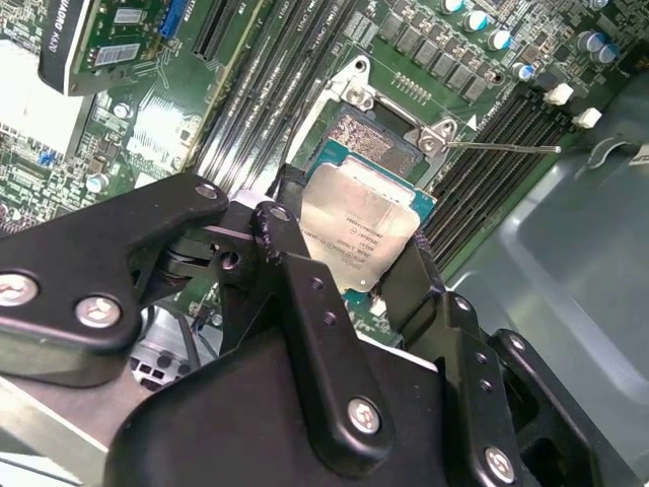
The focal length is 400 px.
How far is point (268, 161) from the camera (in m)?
0.221
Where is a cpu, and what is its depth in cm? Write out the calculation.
Position in the image: (360, 226)
Edges: (303, 190), (400, 252)
Apparent span = √((400 - 303)² + (252 - 190)²) = 115 px
Physical span ≈ 4.3 cm
Distance = focal length × physical span / apparent span = 400 × 4.3 / 115 = 15.0 cm
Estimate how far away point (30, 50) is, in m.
0.195
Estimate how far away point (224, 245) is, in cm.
10.4
